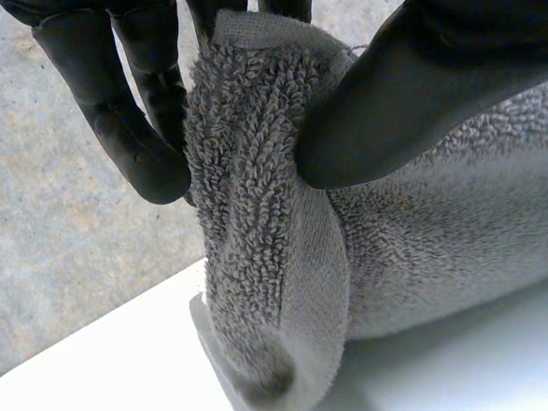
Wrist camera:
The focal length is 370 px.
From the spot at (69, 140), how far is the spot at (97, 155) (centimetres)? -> ~4.4 centimetres
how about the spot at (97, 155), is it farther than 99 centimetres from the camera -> no
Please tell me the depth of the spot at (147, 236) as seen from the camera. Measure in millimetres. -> ~601 millimetres
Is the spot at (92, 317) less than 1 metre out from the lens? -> yes
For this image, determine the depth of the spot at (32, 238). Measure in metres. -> ~0.545 metres
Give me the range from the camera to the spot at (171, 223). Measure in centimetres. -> ~61.2 centimetres
